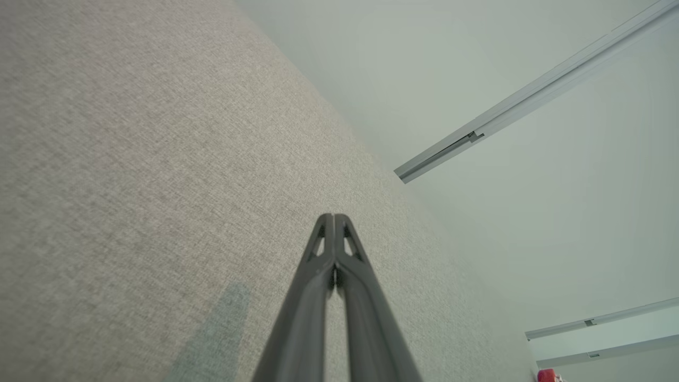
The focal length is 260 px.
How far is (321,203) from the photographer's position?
22.2 centimetres

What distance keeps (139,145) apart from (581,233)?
0.986 metres

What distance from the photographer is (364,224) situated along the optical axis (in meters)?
0.254

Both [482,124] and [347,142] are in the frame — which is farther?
[482,124]

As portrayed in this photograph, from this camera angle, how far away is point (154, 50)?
0.584 feet

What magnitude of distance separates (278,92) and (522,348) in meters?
0.639

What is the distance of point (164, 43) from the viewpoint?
0.187m

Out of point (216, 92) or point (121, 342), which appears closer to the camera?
point (121, 342)

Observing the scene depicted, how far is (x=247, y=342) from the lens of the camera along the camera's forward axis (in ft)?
0.434

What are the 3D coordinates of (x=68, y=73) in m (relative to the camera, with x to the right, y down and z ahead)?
(-0.141, -0.059, 0.130)

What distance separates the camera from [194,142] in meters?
0.165

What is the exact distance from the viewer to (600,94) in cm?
50.5

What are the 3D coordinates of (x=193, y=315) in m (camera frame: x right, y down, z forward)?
(-0.067, 0.061, 0.121)

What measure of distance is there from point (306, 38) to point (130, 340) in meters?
0.586

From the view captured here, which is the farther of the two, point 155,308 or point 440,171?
point 440,171

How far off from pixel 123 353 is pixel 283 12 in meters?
0.602

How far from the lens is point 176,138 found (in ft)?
0.515
